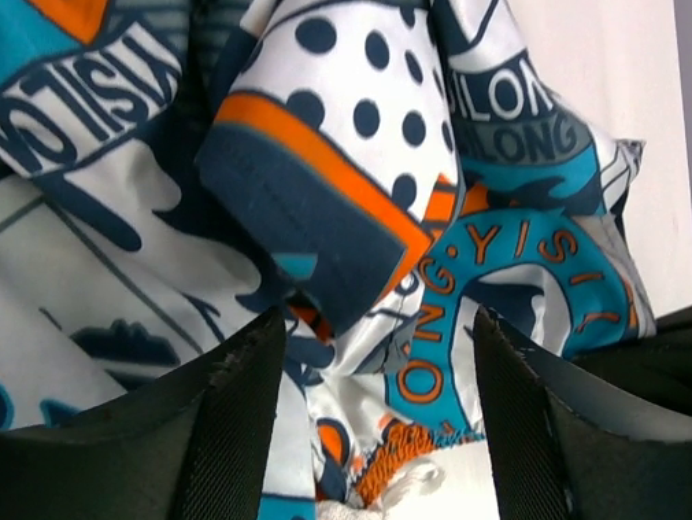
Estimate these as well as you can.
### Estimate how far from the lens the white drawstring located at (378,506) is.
Close to 0.247 m.

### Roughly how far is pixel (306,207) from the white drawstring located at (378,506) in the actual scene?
That's roughly 0.164 m.

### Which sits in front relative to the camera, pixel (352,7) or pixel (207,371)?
The nearer one is pixel (207,371).

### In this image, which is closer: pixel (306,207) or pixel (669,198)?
pixel (306,207)

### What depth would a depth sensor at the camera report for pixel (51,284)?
It's roughly 0.170 m from the lens.

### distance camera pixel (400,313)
Its depth is about 0.195 m.

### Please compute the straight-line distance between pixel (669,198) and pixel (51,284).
The distance is about 0.574 m.

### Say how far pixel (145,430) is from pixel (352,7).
Roughly 0.123 m.

